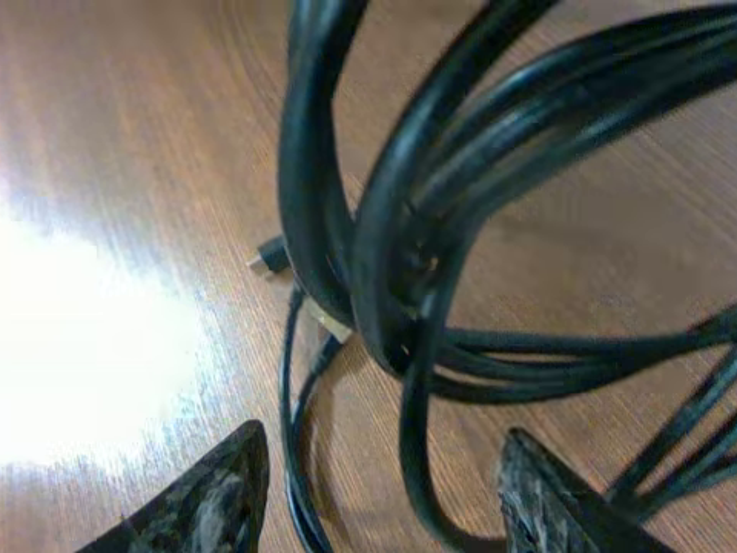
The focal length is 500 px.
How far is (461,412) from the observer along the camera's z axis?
24.2 centimetres

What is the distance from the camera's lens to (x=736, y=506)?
0.647 ft

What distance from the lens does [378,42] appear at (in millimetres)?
402

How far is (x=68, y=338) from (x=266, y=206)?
15.1 centimetres

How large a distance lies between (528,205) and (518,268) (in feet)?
0.143

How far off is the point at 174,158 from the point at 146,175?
0.080ft

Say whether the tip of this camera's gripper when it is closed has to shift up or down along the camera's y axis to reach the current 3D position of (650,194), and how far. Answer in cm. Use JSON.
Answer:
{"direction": "up", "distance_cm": 8.1}

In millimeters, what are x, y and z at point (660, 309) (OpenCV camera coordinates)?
(147, 17, 244)

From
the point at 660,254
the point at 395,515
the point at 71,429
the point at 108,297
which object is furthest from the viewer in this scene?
the point at 108,297

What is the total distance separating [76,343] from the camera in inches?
12.64

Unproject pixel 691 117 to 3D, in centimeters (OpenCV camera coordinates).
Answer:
(20.0, -9.8, 29.7)

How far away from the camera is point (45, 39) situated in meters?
0.534

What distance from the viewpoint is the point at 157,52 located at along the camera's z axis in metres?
0.469

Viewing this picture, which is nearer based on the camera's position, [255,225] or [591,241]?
[591,241]

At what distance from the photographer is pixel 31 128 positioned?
45.5 centimetres

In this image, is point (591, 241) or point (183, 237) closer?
point (591, 241)

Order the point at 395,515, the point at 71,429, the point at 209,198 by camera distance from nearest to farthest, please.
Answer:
the point at 395,515, the point at 71,429, the point at 209,198

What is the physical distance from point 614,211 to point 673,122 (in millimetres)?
79

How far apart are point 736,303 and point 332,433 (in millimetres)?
210

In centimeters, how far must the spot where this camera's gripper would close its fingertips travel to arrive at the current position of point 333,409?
16.8

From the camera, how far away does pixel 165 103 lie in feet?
1.397

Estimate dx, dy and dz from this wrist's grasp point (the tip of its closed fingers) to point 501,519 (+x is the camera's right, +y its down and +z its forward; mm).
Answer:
(55, 72, 121)

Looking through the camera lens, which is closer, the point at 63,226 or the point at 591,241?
the point at 591,241

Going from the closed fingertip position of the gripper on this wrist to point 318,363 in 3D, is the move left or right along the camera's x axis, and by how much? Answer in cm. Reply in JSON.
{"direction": "left", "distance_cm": 3.0}

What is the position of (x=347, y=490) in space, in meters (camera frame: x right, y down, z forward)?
(-0.010, 0.102, 0.237)

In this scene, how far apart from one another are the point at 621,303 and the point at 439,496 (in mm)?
132

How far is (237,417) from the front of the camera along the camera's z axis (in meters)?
0.269
